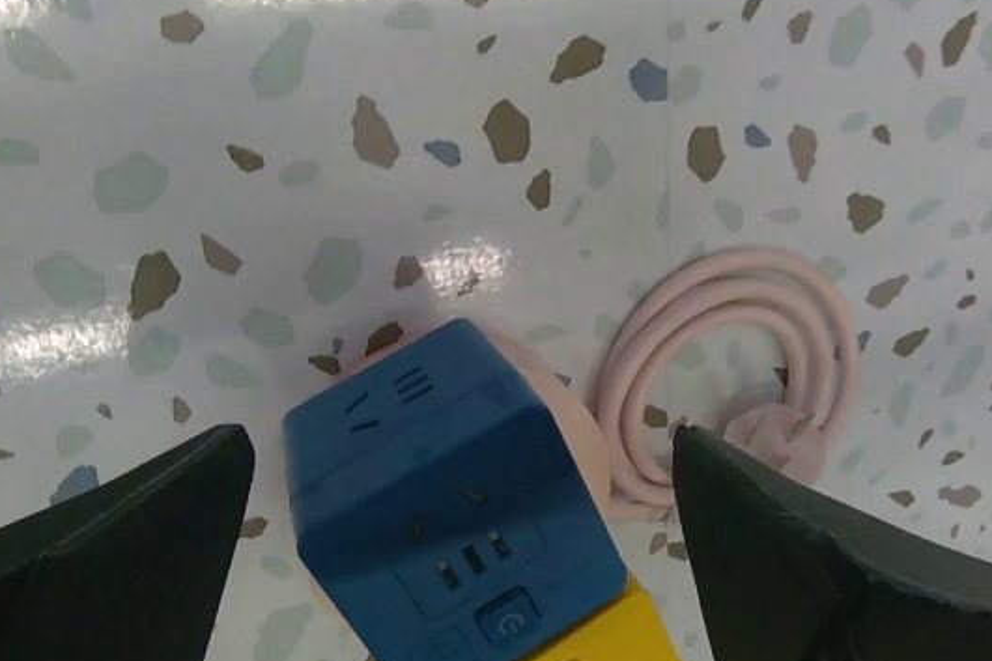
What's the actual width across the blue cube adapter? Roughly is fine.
About 6 centimeters
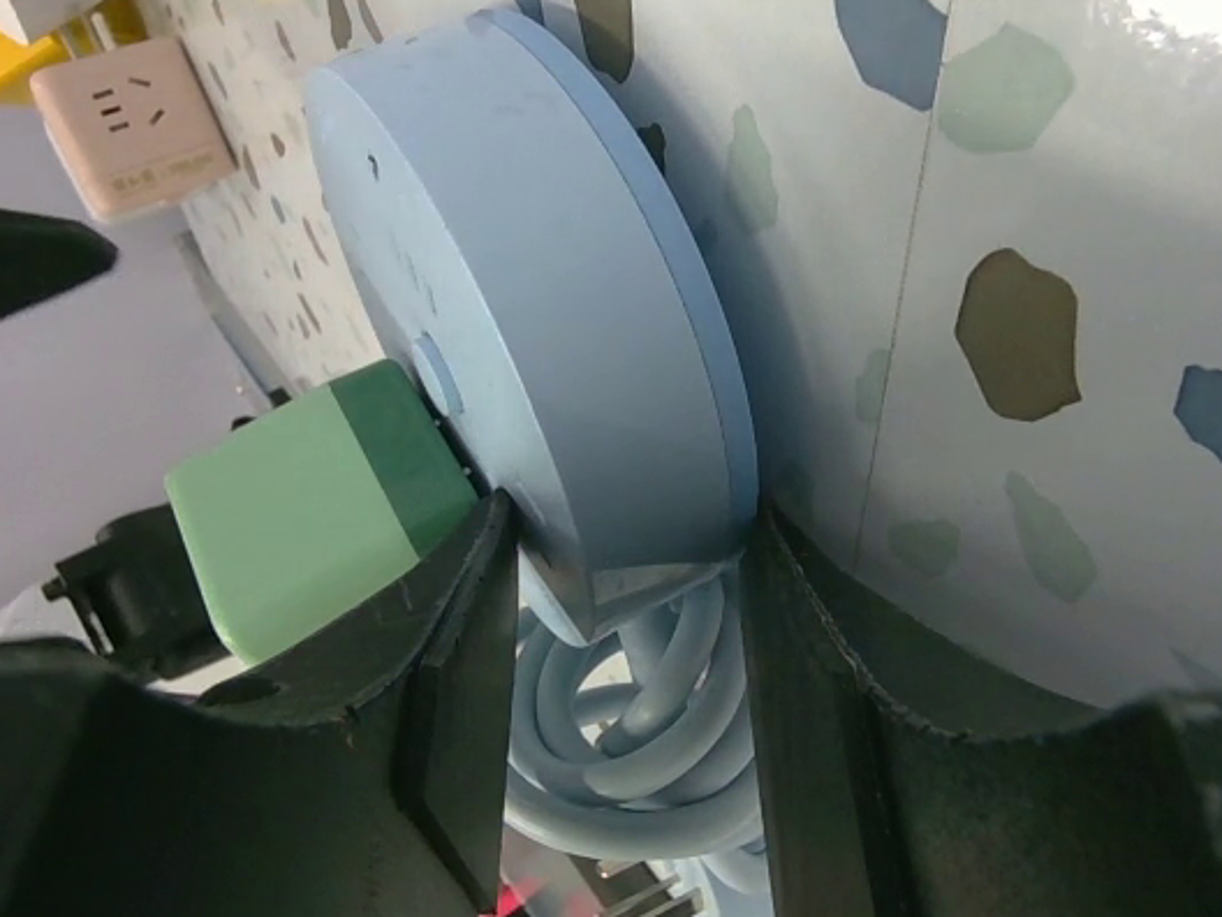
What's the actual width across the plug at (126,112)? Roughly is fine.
About 6 centimeters
